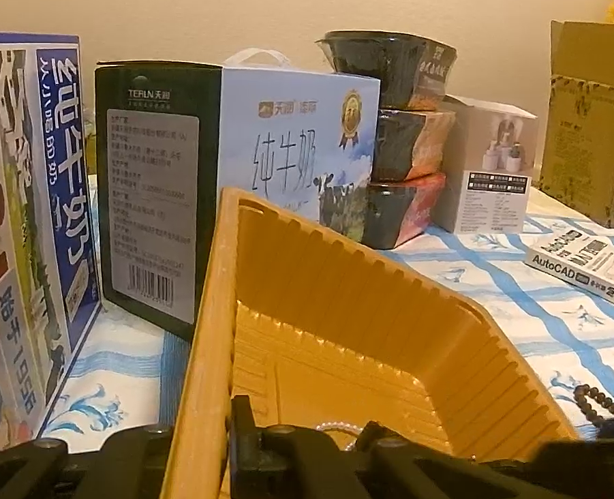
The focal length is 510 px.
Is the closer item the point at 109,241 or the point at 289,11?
the point at 109,241

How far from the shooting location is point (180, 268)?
1.217 feet

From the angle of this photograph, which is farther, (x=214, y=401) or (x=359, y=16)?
(x=359, y=16)

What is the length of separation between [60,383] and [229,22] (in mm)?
1071

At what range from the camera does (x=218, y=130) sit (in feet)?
1.054

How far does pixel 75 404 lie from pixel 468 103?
640 mm

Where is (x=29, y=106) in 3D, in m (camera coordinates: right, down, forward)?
(-0.152, -0.084, 0.247)

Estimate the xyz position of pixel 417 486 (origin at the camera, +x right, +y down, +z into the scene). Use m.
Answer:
(0.019, 0.037, 0.073)

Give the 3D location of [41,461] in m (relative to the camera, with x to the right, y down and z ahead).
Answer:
(-0.044, 0.036, 0.072)

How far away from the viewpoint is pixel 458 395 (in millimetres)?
333

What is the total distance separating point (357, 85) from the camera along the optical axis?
0.492 meters

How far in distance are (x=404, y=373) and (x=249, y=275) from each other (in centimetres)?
14.0

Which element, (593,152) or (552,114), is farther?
(552,114)

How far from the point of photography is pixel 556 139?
42.51 inches

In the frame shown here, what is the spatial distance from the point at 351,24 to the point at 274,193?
98.4 cm

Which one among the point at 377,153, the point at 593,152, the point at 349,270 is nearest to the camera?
the point at 349,270

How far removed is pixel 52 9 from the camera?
1.033 metres

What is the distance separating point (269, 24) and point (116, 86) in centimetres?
93.0

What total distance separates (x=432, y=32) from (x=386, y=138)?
85.3 cm

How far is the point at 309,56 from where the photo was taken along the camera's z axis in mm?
1227

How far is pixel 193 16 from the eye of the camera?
1.128 metres

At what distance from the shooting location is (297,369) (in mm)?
303

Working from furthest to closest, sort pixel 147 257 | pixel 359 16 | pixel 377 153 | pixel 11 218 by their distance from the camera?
pixel 359 16 > pixel 377 153 > pixel 147 257 > pixel 11 218
